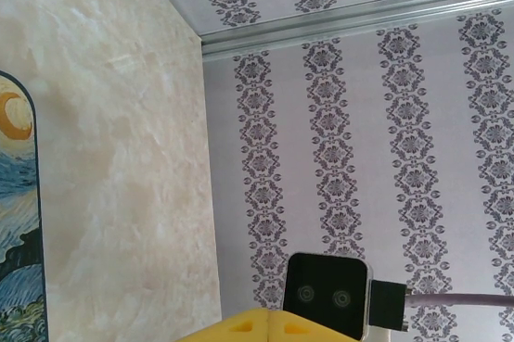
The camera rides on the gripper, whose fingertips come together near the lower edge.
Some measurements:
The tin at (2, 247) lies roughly 11.2 cm from the fingertips.
